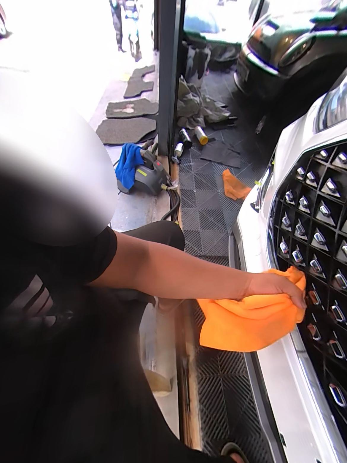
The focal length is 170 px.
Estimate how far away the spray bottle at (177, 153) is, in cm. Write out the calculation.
Edges: (180, 142), (174, 163)
Real size ≈ 19.1 cm
Size in the image = √((180 - 174)² + (163 - 142)²) = 22 px
Distance from the camera = focal length · real size / size in the image = 170 · 19.1 / 22 = 147.6 cm
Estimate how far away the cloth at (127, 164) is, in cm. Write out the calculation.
Edges: (137, 145), (123, 188)
Real size ≈ 30.5 cm
Size in the image = √((137 - 123)² + (188 - 145)²) = 45 px
Distance from the camera = focal length · real size / size in the image = 170 · 30.5 / 45 = 115.2 cm
